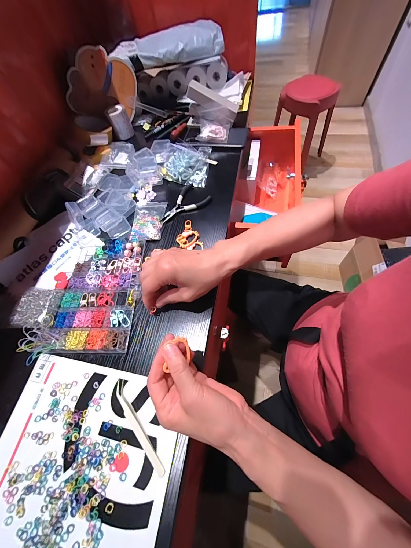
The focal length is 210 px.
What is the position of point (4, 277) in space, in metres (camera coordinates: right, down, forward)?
(-0.390, 0.008, 0.409)

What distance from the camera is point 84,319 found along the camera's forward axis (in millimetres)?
349

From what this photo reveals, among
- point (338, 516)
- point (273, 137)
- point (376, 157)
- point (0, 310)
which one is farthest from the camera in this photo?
point (376, 157)

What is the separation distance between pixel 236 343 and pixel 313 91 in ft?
4.240

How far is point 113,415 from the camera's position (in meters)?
0.284

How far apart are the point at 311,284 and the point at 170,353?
108.1 centimetres

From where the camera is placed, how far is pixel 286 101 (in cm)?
109.8

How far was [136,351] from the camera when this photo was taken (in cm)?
32.2

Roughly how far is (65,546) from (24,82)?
2.689 ft

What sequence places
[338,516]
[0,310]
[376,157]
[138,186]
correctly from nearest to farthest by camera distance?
[338,516] → [0,310] → [138,186] → [376,157]

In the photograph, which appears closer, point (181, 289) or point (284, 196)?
point (181, 289)

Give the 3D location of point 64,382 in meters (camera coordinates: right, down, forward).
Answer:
(-0.207, 0.159, 0.309)

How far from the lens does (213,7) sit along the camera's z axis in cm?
61.6

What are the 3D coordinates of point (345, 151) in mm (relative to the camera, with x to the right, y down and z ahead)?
(924, -809, 1385)

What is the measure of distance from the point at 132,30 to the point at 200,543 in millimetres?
1371

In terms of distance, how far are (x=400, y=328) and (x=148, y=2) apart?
948mm

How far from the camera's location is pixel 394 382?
204 millimetres

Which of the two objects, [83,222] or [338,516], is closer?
[338,516]

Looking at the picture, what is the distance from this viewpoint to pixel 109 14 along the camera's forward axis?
0.556 meters

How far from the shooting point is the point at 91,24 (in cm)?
55.3

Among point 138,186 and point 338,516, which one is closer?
point 338,516

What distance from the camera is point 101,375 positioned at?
308 mm

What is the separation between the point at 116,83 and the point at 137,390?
0.706 meters
